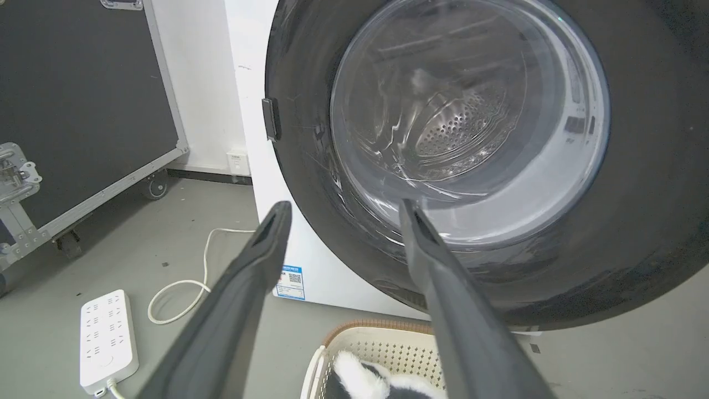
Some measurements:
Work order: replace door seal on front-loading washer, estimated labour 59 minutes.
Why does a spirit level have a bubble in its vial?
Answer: The bubble settles between the vial's marks when the surface is level, so it shows whether the surface is tilted.
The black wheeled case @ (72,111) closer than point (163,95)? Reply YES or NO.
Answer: YES
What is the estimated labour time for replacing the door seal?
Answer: The estimated labour time is 59 minutes.
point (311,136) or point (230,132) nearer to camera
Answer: Out of point (311,136) and point (230,132), closest to the camera is point (311,136).
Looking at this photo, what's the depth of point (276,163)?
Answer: Along the camera's viewing axis, point (276,163) is 0.453 m out.
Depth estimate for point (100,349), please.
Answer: In camera coordinates, point (100,349) has a depth of 0.526 m.
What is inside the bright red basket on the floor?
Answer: The basket is cream, not red; it holds something fluffy, white and dark.
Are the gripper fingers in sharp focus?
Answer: No, they look blurry.
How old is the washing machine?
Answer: Can't tell from the photo.
